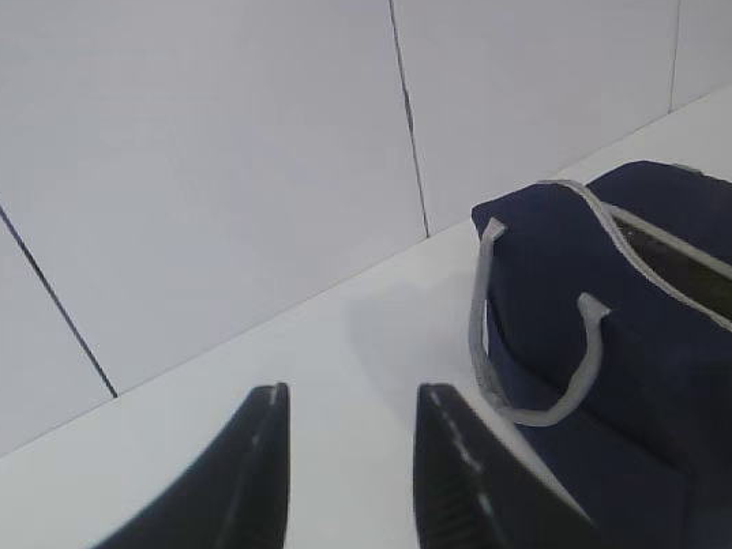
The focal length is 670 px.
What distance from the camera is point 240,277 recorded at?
712 millimetres

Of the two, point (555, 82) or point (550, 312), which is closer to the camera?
point (550, 312)

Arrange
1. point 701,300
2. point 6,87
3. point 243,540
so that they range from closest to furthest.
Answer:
point 243,540 < point 701,300 < point 6,87

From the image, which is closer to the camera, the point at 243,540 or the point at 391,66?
the point at 243,540

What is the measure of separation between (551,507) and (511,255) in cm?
39.5

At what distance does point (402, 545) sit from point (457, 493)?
47.7cm

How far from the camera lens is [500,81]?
2.492ft

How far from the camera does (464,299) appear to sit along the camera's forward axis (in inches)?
28.62

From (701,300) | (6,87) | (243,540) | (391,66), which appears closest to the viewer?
(243,540)

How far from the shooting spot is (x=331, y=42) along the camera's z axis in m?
0.631

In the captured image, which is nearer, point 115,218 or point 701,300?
point 701,300

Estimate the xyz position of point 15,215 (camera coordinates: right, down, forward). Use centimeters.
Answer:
(-30.0, -5.0, 56.6)

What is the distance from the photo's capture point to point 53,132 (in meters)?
0.548

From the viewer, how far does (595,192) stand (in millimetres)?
489

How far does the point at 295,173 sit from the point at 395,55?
0.514ft

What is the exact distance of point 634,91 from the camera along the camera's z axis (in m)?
0.878

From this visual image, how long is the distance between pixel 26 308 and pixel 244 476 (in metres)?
0.603

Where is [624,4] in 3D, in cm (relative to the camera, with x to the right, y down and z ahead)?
(30.3, -31.7, 79.6)

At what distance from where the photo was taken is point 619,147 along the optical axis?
2.937 feet

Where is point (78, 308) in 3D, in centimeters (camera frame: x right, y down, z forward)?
(-27.6, 3.3, 63.7)

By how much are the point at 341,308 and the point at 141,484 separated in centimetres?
27.1

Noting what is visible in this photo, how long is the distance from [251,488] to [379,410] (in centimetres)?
55.7

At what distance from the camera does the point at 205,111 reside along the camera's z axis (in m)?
0.602
